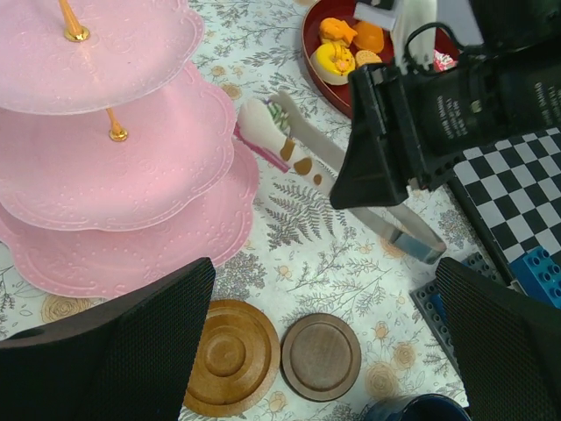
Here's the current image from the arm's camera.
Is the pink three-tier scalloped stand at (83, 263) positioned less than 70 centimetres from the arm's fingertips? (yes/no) yes
